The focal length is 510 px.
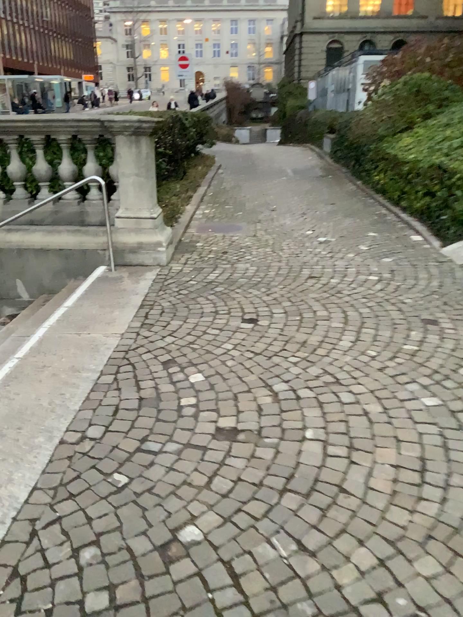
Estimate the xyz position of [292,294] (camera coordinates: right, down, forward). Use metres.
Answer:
(0.53, -0.07, 4.41)

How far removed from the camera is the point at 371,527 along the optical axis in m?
1.92

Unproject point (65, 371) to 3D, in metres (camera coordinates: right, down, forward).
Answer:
(-1.02, 0.43, 3.14)

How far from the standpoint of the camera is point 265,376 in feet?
10.1

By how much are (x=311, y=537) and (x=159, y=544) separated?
56cm

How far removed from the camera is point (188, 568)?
70.2 inches

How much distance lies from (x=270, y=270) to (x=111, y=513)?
3.29 metres

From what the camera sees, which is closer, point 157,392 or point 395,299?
point 157,392

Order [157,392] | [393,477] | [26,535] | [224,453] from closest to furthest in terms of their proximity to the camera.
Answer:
[26,535] < [393,477] < [224,453] < [157,392]

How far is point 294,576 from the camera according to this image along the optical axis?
174 centimetres

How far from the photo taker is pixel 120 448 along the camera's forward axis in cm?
244

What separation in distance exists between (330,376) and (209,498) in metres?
1.23

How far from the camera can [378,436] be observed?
2.48 metres

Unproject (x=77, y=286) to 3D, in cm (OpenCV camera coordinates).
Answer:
(-141, -14, 468)

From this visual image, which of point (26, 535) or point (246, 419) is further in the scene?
point (246, 419)

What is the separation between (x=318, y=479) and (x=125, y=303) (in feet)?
8.19

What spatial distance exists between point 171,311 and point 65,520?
2.24 metres

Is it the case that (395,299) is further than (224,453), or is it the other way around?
(395,299)

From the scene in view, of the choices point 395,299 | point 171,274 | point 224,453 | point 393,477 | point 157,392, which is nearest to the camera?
point 393,477

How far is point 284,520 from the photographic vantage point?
77.8 inches

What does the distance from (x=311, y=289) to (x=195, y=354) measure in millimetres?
1547

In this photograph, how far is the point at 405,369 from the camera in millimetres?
3127

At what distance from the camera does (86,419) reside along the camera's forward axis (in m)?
2.66
